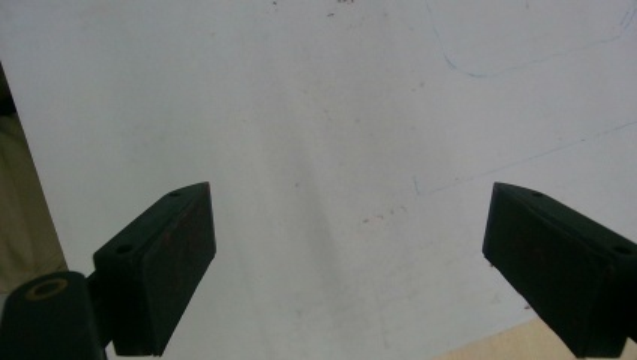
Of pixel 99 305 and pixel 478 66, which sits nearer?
pixel 99 305

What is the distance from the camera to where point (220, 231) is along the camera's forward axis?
0.232m

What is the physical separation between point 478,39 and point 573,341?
0.801 ft

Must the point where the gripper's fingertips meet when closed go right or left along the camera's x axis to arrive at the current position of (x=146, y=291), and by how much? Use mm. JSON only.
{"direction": "left", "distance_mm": 42}

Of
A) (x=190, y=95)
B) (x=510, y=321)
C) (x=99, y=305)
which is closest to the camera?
(x=99, y=305)

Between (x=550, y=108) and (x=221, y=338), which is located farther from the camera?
(x=550, y=108)

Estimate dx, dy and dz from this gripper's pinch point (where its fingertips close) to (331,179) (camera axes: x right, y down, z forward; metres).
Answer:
(0.001, -0.007, 0.128)

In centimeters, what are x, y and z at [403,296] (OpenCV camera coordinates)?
(6.5, 8.9, 24.7)

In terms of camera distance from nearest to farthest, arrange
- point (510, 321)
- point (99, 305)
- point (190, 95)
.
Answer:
point (99, 305), point (190, 95), point (510, 321)

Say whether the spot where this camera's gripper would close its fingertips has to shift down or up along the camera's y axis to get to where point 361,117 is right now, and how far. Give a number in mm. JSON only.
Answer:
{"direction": "up", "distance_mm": 53}

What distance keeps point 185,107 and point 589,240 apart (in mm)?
229

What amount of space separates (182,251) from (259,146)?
0.162 metres

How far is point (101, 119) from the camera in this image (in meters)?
0.223

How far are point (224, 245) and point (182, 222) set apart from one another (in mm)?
162

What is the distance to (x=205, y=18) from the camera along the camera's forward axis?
230 mm

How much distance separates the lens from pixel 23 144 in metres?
0.328

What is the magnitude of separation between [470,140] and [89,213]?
28.3cm

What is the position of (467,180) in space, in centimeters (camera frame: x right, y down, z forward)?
(11.7, 0.1, 25.4)

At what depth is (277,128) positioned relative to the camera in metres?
0.236

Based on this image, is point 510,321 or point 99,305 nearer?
point 99,305

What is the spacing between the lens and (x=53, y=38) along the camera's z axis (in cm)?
22.0

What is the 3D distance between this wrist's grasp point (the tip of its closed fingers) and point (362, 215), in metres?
0.135

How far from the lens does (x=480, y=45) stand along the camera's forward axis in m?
0.254

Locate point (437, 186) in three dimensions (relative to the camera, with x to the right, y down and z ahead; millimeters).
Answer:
(92, 6, 251)

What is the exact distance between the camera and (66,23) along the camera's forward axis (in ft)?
0.723

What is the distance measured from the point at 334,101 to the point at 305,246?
109 mm

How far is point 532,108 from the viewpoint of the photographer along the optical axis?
26.0 cm
